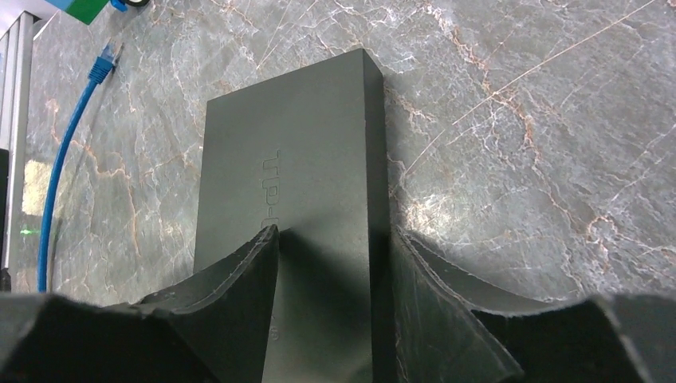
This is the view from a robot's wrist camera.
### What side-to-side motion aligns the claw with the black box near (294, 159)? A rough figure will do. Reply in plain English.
My estimate is 18 mm to the left.

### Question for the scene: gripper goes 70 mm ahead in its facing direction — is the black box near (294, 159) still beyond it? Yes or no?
No.

